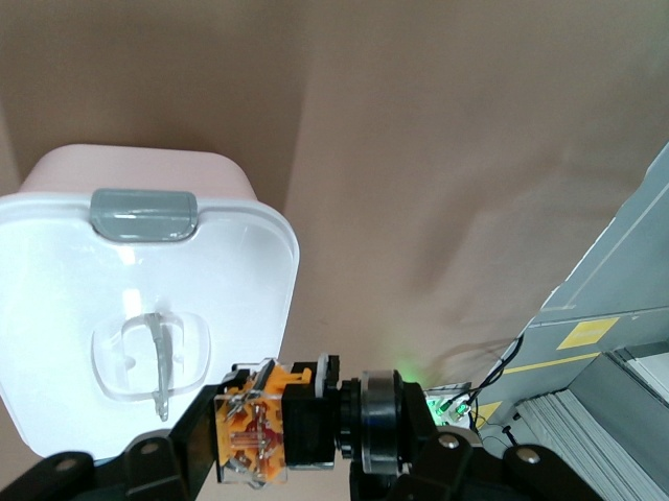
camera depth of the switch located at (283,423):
0.13m
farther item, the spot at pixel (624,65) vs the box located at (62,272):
The spot at pixel (624,65)
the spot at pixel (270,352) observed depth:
0.41m
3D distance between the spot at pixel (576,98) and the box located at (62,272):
0.60m
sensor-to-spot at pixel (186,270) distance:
0.31m
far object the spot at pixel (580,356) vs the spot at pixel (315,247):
The spot at pixel (580,356)
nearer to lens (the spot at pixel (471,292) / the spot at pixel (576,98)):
The spot at pixel (576,98)
